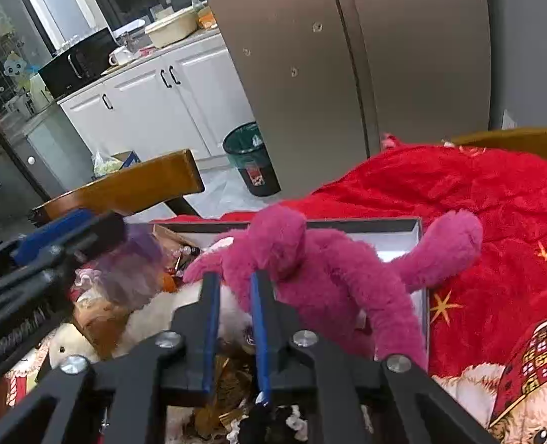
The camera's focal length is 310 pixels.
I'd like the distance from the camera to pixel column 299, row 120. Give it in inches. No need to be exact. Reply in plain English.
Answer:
42 in or so.
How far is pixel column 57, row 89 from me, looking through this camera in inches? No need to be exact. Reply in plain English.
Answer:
Pixel column 57, row 89 sits about 58 in away.
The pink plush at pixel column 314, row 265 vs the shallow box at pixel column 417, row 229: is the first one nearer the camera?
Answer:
yes
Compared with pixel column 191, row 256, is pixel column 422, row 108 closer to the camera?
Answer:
no
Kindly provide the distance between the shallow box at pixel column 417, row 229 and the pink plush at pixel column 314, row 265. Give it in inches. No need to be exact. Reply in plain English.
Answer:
They're about 4 in apart.
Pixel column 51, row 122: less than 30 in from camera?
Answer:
no
